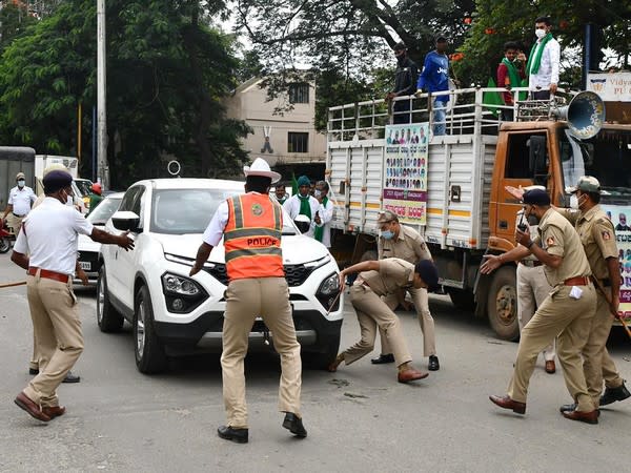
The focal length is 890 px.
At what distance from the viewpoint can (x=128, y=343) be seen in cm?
940

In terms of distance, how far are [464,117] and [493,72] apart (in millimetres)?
4408

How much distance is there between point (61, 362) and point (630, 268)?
6035 millimetres

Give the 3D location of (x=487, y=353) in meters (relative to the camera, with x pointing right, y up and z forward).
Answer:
(1.83, -1.25, 9.45)

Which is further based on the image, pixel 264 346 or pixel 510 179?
pixel 510 179

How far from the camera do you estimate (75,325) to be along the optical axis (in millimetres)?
6352

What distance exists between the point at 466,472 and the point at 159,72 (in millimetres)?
30503

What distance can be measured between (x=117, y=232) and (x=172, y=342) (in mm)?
2891

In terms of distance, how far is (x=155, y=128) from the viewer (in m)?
37.2

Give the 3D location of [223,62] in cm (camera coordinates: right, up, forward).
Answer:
(-368, 696, 3550)

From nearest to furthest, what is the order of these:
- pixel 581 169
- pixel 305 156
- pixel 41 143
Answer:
pixel 581 169
pixel 41 143
pixel 305 156

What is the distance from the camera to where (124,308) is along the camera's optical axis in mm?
8586

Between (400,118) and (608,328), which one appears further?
(400,118)

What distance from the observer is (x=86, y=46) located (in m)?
34.5

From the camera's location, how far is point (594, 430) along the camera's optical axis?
6375 mm

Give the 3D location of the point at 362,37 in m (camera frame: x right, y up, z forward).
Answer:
(1.42, 6.05, 26.95)

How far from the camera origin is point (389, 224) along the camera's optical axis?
27.6 ft

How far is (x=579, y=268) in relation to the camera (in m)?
6.45

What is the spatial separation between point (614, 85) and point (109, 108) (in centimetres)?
2651

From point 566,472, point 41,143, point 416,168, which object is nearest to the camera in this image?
point 566,472

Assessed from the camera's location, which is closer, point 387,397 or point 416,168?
point 387,397

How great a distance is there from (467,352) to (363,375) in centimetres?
189

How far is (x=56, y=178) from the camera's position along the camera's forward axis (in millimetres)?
6414
